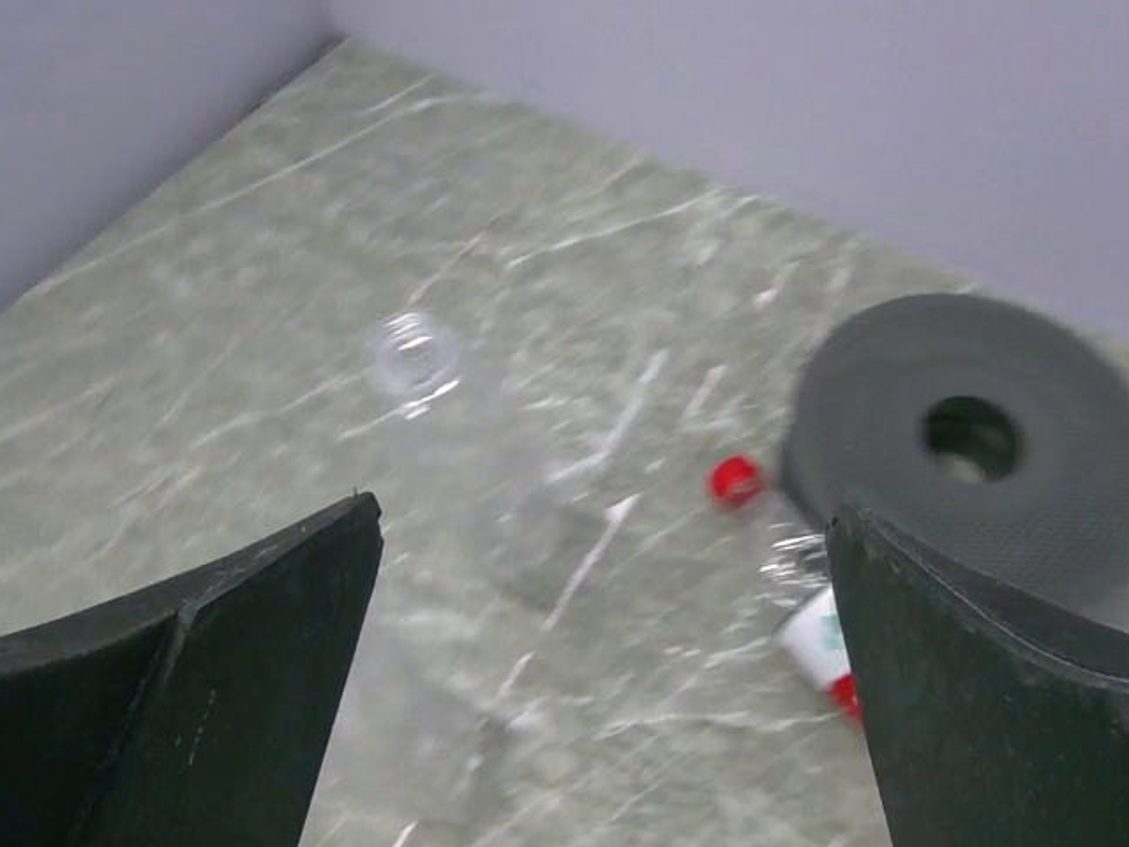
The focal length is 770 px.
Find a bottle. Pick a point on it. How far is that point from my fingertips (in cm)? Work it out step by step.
Where the fingertips would meet: pixel (599, 516), depth ~ 14.9 cm
Bottle: pixel (463, 442), depth ~ 50.6 cm
Forward = object depth - fingertip depth = 50.6 - 14.9 = 35.7 cm
Right of the fingertips ~ -10.4 cm
Down from the fingertips ~ -0.4 cm
Distance = sqrt(forward**2 + right**2 + down**2) = sqrt(35.7**2 + (-10.4)**2 + (-0.4)**2) = 37.2 cm
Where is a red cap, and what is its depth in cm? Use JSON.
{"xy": [738, 480], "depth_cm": 45.0}
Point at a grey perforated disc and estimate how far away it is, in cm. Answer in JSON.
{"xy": [1048, 524], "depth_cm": 38.8}
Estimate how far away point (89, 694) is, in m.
0.071
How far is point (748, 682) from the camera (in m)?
0.420
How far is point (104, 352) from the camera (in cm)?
56.0
